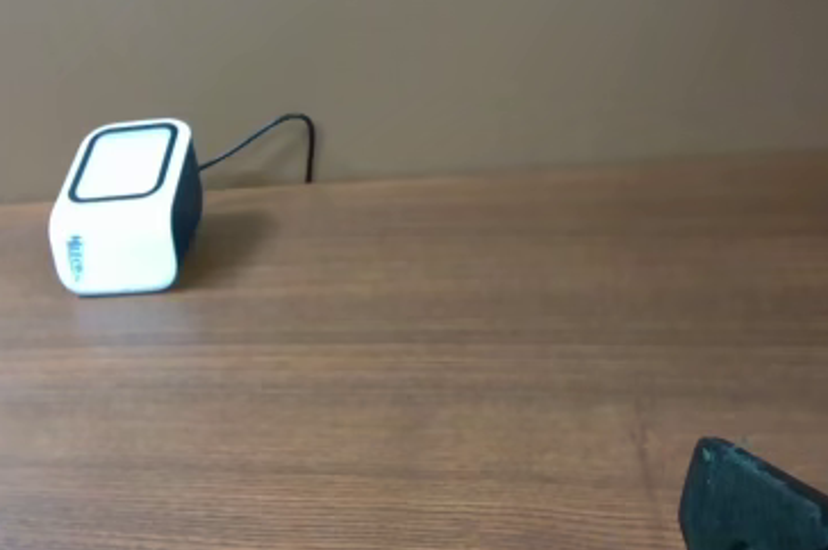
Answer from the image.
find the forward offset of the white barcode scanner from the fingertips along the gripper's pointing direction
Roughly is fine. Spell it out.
thirty-eight centimetres
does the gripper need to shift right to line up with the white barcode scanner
no
